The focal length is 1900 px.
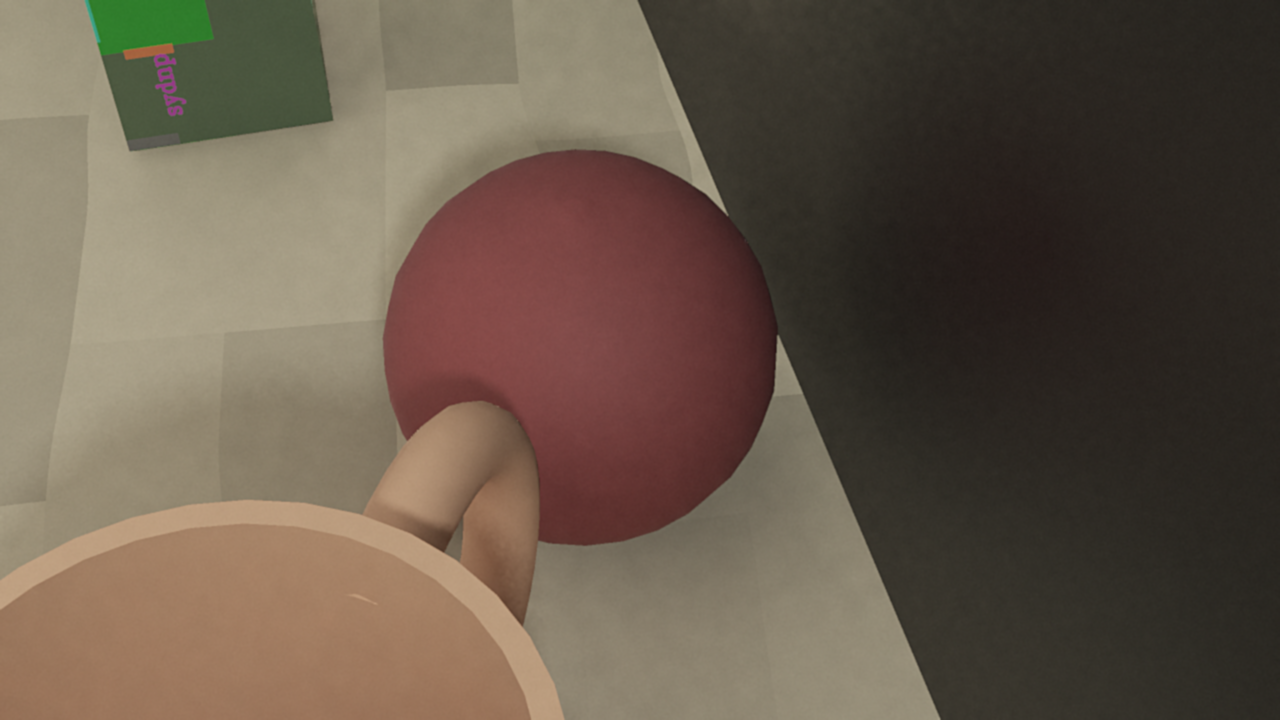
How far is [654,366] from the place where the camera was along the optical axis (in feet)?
0.816

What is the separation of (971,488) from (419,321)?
0.253 feet

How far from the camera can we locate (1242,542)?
0.533ft

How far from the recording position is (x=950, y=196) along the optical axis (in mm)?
217

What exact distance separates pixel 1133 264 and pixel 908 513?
93 millimetres

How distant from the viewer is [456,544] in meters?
0.288

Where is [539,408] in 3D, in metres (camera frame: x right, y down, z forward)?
(-0.013, 0.006, 0.248)

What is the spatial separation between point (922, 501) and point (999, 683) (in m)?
0.028

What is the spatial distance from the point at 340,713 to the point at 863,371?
0.294 ft

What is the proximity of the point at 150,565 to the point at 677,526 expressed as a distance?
0.107m

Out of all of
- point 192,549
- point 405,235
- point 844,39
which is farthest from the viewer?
point 405,235

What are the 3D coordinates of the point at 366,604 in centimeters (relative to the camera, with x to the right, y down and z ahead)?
(-2.9, 2.6, 20.3)

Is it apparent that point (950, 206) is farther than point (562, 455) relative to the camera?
No

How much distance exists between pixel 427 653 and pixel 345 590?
0.037ft

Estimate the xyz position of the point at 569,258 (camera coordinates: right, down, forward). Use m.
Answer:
(-0.009, -0.013, 0.249)

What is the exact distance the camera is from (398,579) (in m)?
0.196

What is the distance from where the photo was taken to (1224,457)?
0.533 feet

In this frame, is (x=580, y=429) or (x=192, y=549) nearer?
(x=192, y=549)

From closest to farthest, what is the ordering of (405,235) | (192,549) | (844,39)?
(192,549), (844,39), (405,235)

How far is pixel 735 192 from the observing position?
323mm

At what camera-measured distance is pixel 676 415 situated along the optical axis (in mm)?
252

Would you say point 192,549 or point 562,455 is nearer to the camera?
point 192,549

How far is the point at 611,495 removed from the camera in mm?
256
